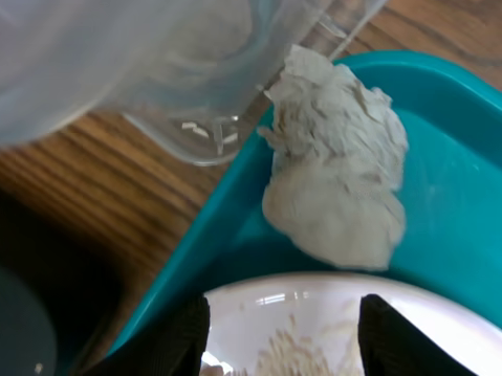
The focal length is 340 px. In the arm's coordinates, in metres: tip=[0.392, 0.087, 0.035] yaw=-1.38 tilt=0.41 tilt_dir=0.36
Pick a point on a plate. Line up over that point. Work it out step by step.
Plate: at (285, 316)
Where the gripper would land: (285, 290)
Offset right in the picture ≈ -0.001 m
Offset up in the picture ≈ -0.016 m
Picture right, in the arm's axes = (cos(yaw), sin(yaw)) = (cos(-1.38), sin(-1.38)) = (0.190, -0.982)
Picture up, in the arm's axes = (-sin(yaw), cos(yaw)) = (0.982, 0.190)
Move = offset right · picture right + offset up · picture up = -0.001 · (0.190, -0.982) + (-0.016) · (0.982, 0.190) = (-0.016, -0.002) m
New position = tip + move = (0.392, 0.087) + (-0.016, -0.002) = (0.376, 0.085) m
Length of the move = √((-0.016)² + (-0.002)²) = 0.016 m
Lined up before the move (within 0.02 m)? 0.016 < 0.02, so yes
